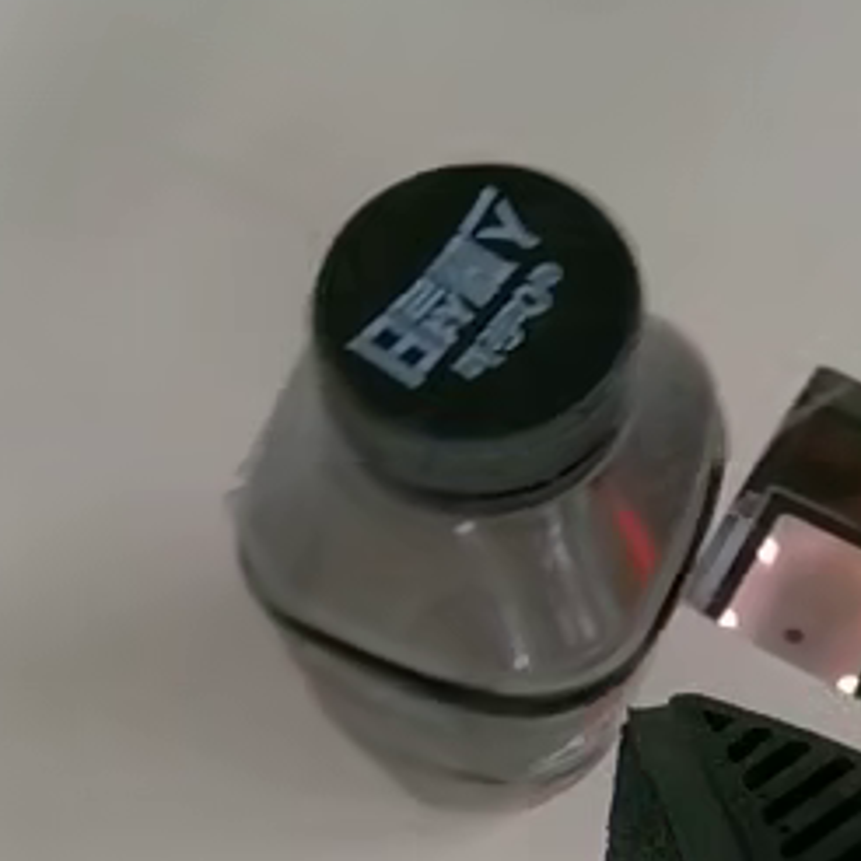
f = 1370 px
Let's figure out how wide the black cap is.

about 36 millimeters

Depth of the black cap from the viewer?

about 154 millimeters

